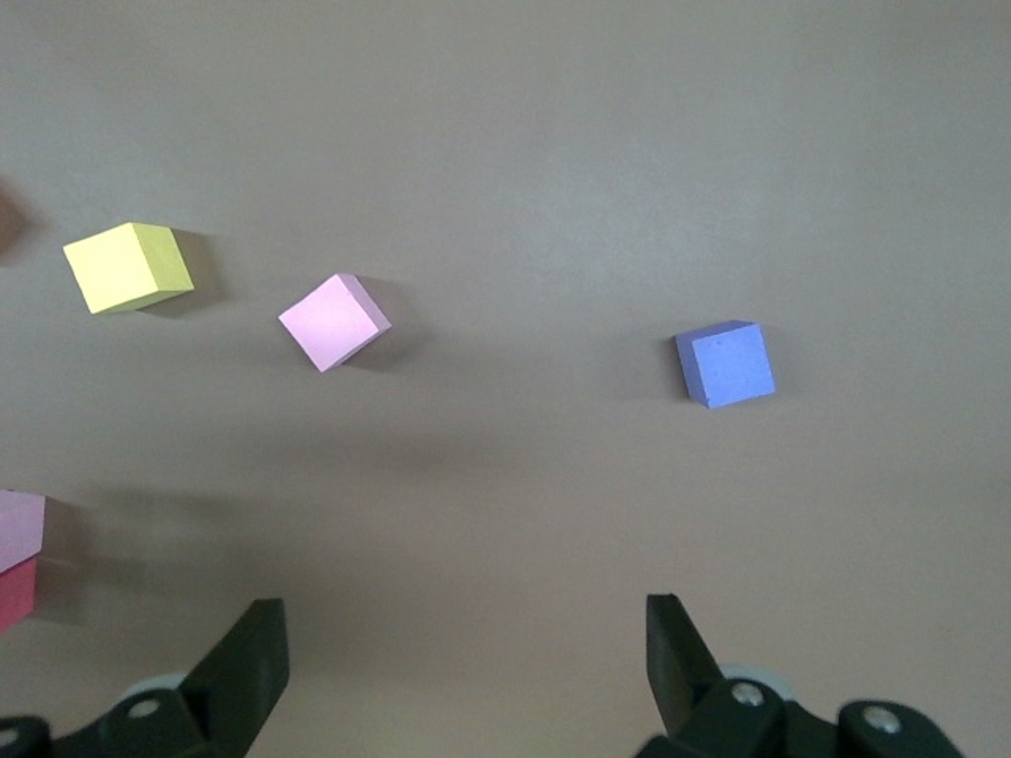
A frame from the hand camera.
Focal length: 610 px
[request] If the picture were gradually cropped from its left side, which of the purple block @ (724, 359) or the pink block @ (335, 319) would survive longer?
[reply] the purple block
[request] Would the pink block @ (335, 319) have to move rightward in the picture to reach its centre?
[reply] yes
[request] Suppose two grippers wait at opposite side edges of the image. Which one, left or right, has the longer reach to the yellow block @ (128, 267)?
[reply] right
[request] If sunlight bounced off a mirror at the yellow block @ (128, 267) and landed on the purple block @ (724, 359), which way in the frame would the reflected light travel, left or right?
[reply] right
